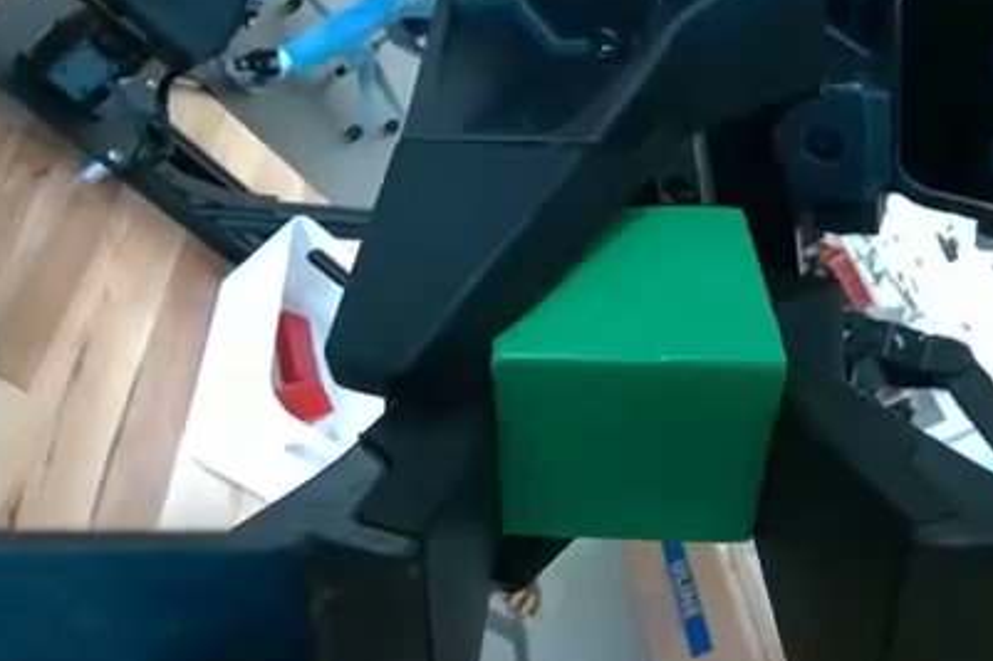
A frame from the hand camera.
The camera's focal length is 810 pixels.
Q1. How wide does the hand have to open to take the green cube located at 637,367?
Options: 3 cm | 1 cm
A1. 3 cm

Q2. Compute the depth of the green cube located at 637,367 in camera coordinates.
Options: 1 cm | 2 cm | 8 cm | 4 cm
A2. 8 cm

